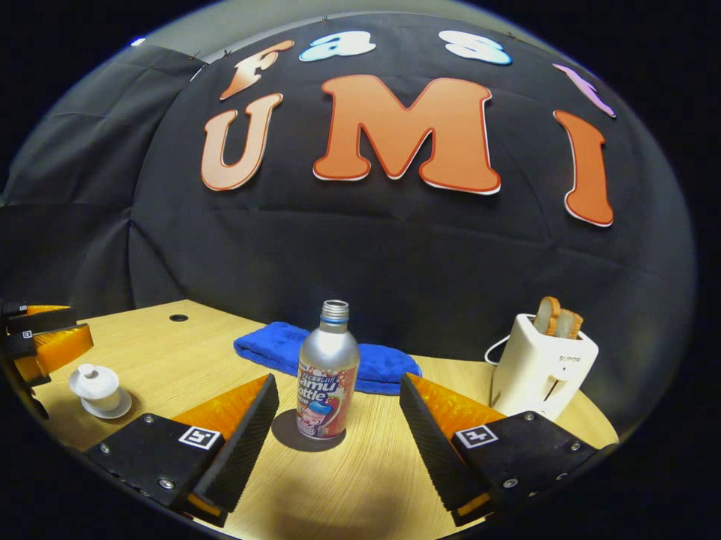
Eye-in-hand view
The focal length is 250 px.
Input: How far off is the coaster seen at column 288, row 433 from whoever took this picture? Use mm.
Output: 228
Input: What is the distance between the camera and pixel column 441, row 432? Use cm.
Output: 7.7
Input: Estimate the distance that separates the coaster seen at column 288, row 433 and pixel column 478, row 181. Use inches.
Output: 20.9
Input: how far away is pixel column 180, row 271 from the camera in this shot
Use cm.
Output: 61.3
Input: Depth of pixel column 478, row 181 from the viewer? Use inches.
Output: 14.7
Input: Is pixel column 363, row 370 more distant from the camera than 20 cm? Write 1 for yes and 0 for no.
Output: 1
